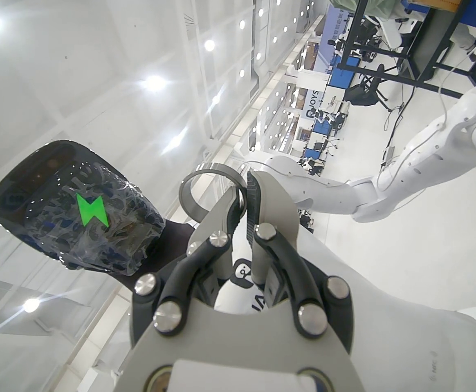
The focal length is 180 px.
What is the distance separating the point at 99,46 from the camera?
2177mm

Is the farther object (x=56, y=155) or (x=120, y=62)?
(x=120, y=62)

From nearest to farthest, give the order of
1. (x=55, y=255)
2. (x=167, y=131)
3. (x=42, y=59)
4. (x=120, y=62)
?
(x=55, y=255) → (x=42, y=59) → (x=120, y=62) → (x=167, y=131)

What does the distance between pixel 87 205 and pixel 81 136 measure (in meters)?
2.955

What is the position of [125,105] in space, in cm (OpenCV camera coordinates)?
(-166.1, -136.8, 268.7)

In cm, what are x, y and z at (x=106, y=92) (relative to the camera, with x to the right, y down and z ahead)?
(-176.8, -141.4, 244.3)

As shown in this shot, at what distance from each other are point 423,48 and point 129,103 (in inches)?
128.35

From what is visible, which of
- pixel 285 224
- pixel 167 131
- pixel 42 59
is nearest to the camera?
pixel 285 224

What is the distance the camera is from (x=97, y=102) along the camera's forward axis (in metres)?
2.409

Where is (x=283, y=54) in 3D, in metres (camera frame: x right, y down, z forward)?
(1.368, -4.279, 5.027)

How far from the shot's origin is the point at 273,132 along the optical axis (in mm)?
5336

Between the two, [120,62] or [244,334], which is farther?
[120,62]

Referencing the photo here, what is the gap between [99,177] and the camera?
0.286m

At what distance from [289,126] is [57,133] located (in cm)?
493.7

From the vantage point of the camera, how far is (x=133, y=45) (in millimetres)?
2442

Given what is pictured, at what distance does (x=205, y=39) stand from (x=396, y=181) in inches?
168.43

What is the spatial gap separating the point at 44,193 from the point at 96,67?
2.979 meters

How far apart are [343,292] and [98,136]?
3.333m

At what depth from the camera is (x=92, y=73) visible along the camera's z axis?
2245 millimetres

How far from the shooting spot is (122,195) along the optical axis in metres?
0.297

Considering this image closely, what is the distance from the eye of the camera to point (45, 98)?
6.666ft

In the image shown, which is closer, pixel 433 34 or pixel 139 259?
pixel 139 259

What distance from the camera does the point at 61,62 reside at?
6.557 feet
